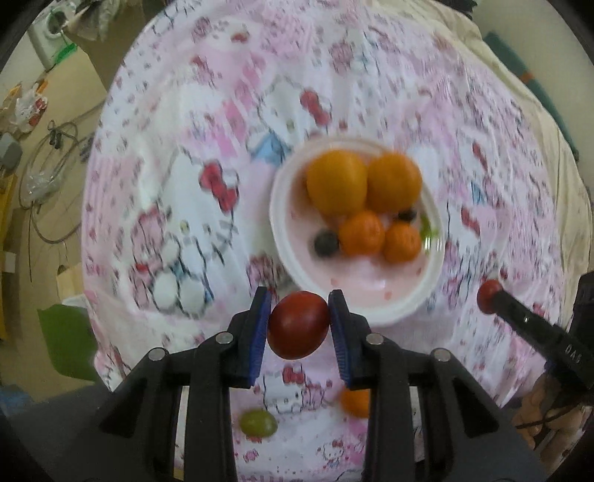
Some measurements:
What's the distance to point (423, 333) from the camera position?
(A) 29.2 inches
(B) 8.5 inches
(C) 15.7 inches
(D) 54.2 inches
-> B
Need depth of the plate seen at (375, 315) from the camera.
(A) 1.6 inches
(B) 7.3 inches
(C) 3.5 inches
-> B
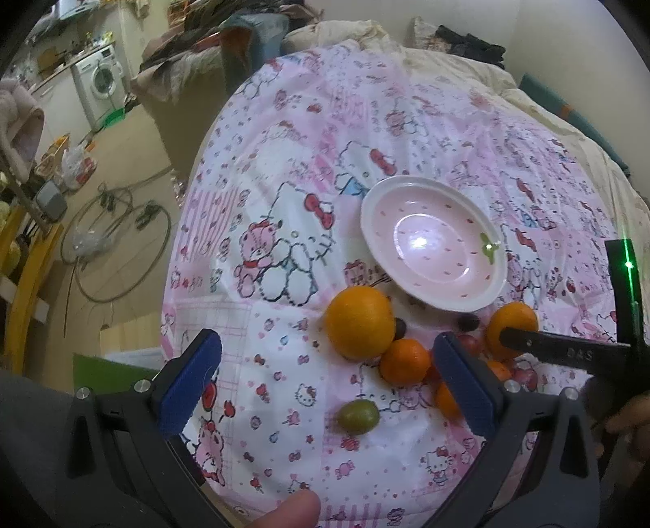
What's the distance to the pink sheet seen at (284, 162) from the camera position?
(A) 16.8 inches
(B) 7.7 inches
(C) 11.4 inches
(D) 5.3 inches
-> C
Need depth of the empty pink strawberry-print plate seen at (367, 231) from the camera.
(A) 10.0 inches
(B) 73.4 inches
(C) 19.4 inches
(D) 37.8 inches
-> A
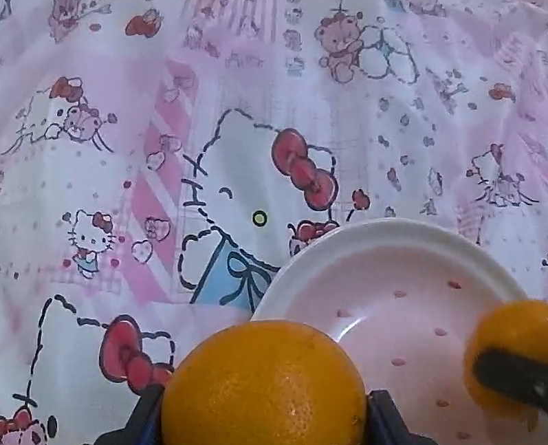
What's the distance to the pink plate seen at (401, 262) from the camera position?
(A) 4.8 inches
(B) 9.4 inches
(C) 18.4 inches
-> B
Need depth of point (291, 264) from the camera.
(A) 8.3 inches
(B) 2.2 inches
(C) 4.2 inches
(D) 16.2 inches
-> A
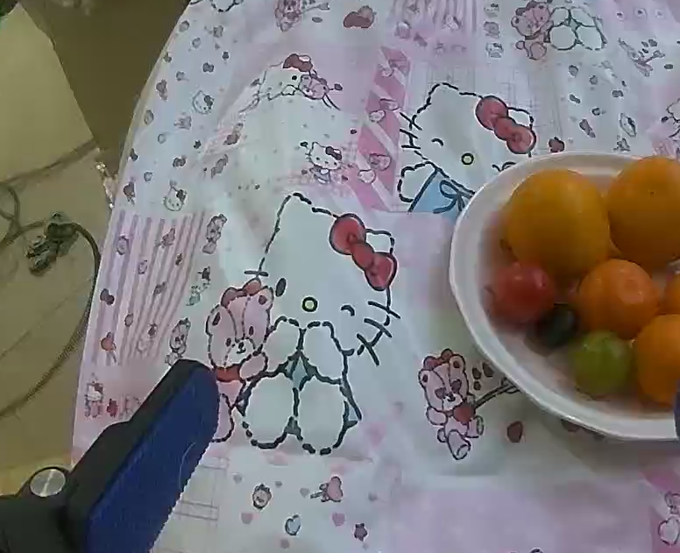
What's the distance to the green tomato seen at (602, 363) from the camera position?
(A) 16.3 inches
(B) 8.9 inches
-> B
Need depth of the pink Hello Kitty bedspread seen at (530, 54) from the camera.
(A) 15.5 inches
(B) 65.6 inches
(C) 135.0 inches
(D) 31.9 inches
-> A
